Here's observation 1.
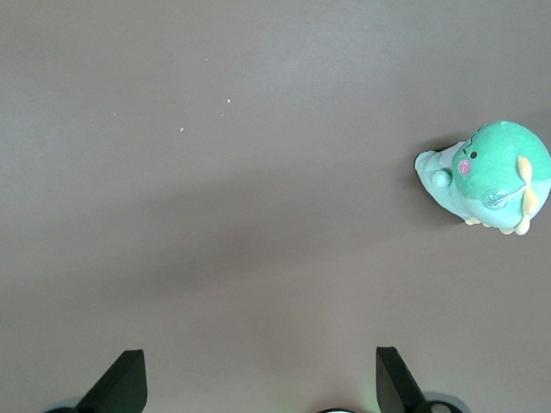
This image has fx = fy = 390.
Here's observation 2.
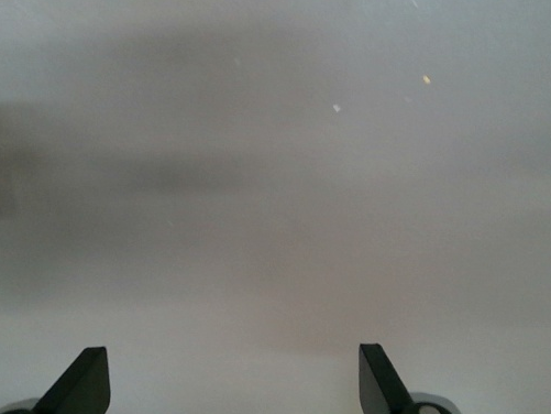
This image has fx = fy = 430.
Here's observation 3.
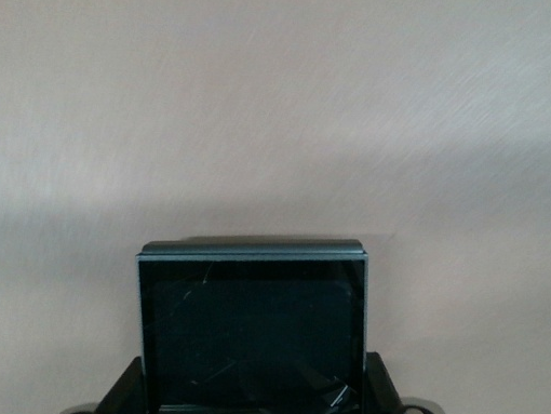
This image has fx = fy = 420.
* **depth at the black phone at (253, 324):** 5.2 inches
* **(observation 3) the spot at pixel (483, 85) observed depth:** 5.8 inches
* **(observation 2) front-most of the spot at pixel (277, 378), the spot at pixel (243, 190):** the spot at pixel (243, 190)
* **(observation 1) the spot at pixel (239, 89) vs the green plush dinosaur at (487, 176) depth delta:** 5.6 inches
